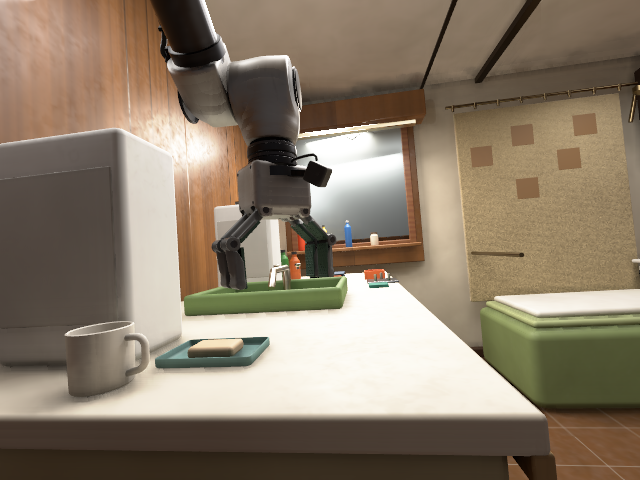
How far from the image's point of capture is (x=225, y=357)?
517mm

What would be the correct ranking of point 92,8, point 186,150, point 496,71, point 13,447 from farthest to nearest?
point 496,71
point 186,150
point 92,8
point 13,447

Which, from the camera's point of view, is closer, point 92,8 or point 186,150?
point 92,8

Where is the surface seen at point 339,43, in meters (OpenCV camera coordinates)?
(0.146, -1.467, 2.256)

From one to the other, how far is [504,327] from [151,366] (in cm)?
234.0

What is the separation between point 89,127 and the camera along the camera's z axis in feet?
3.565

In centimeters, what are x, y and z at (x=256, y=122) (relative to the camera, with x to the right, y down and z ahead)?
(-7.5, -13.9, 35.8)

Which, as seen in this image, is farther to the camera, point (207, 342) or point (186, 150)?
point (186, 150)

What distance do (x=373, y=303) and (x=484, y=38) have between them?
2.445 m

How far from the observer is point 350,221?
2.914m

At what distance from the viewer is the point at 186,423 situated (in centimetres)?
36.5

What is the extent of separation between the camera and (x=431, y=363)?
0.471 metres

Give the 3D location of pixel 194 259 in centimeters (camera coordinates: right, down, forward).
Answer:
(-70.7, 11.0, 170.2)

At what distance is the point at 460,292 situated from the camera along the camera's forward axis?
2843 millimetres

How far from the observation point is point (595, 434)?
5.198 ft

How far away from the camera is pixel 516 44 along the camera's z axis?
2420 mm

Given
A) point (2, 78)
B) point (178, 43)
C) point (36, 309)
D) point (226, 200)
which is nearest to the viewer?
point (178, 43)

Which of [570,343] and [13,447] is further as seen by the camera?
[570,343]

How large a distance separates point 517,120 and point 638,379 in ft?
6.802

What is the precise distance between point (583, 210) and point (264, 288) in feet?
9.205

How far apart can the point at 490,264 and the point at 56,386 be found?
2.898 m

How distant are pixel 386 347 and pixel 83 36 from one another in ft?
4.767

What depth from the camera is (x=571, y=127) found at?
260.0 cm
